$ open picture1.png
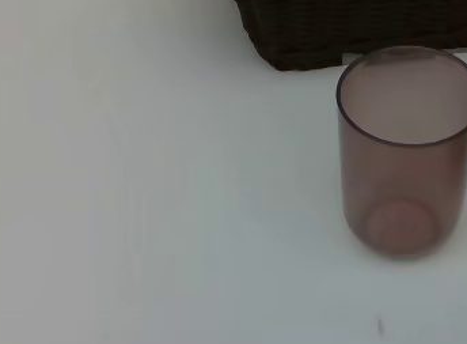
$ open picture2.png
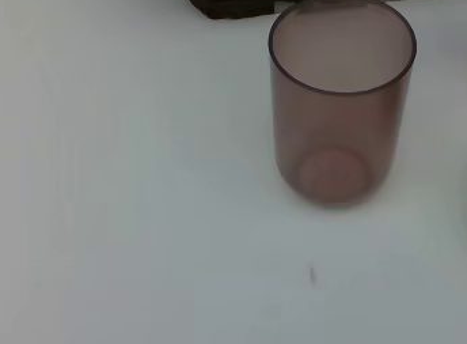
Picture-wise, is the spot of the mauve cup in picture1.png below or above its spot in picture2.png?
below
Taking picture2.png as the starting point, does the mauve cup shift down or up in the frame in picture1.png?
down
